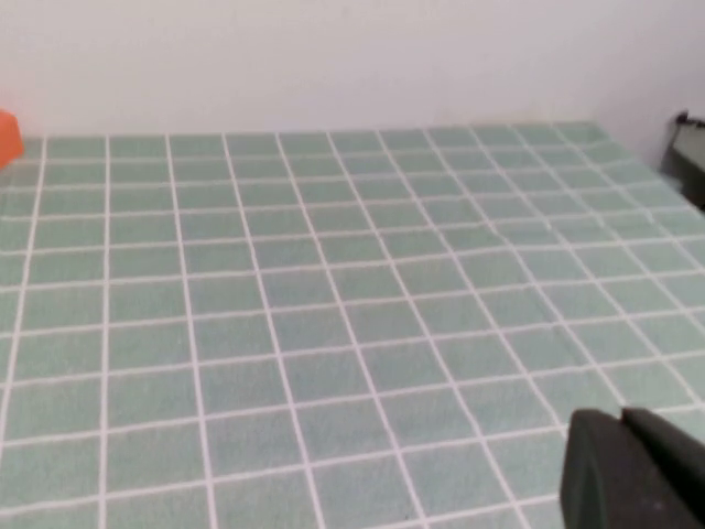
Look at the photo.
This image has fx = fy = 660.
Any idea how far the surface at (496, 259) is from the surface at (303, 115)?
around 21.6 centimeters
Of the surface at (60, 21) and the surface at (303, 115), which one is farther from the camera?
the surface at (303, 115)
Find the depth of the surface at (595, 229).
around 52.0 centimeters
